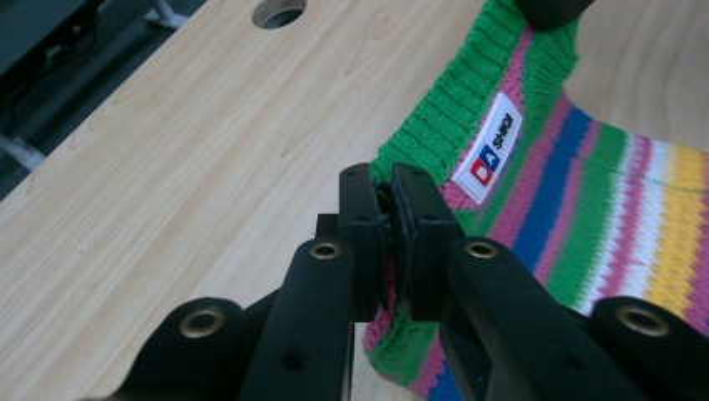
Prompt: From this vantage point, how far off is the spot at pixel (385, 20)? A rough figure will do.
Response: 28 centimeters

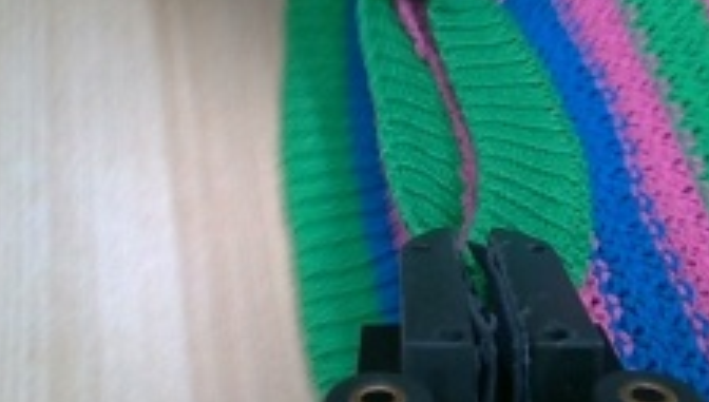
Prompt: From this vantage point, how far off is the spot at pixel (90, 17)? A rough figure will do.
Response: 19 centimeters

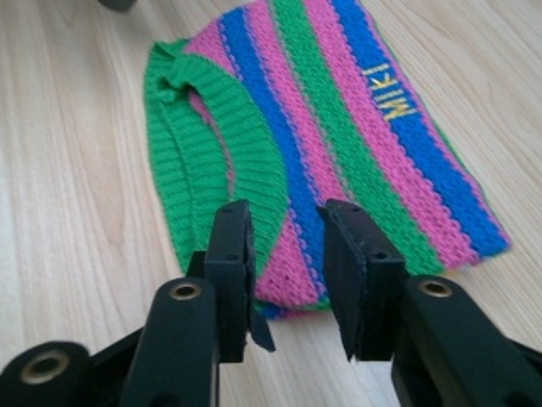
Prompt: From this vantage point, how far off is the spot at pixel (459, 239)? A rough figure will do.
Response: 15 centimeters

